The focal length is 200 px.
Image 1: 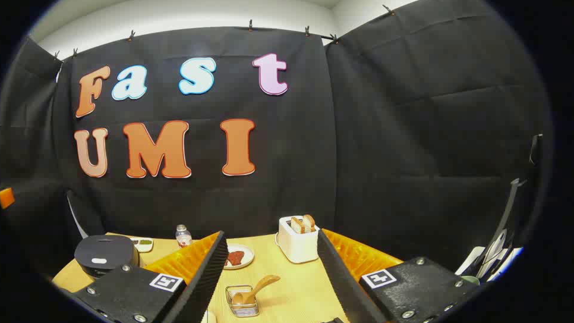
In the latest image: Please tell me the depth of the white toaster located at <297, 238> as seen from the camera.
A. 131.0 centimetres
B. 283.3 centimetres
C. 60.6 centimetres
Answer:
C
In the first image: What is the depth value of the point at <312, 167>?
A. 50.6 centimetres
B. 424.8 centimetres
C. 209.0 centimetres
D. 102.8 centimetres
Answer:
D
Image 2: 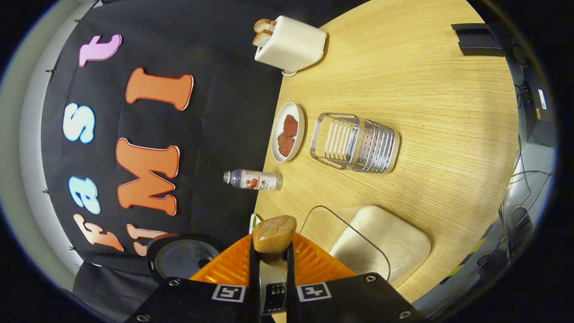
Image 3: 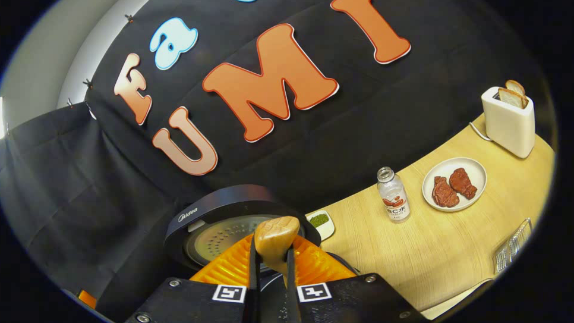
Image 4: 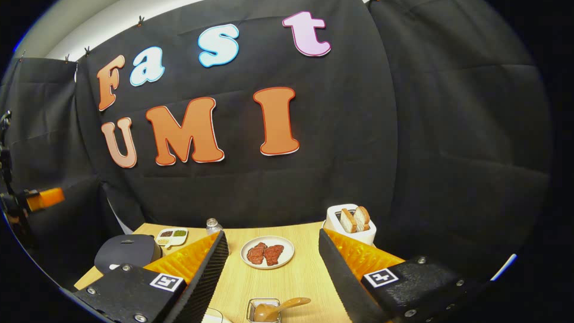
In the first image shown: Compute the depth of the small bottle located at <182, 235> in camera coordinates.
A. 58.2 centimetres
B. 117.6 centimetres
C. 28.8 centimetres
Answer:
A
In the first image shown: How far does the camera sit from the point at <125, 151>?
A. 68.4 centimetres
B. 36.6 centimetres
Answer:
A
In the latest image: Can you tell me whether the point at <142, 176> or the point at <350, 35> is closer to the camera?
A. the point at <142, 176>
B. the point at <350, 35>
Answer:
B
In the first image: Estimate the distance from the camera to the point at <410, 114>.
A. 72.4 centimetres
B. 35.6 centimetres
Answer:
A
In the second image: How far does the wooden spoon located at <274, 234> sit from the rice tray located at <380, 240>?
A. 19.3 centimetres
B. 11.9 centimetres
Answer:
A
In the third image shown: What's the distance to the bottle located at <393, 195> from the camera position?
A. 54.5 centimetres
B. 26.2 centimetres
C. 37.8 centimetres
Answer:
C
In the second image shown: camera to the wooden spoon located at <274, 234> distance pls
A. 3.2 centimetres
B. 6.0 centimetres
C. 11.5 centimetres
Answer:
C
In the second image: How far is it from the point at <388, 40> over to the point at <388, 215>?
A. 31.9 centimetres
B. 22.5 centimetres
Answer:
A
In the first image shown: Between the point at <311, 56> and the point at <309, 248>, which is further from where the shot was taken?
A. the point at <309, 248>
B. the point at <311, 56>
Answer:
B
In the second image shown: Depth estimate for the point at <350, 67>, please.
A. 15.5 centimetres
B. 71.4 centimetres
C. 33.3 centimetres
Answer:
C
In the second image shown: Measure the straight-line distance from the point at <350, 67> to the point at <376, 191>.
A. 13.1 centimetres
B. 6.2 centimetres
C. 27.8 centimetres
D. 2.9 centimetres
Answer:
C
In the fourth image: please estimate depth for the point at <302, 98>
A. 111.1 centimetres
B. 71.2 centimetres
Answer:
B
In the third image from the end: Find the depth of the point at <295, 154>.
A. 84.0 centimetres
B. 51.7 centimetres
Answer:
B
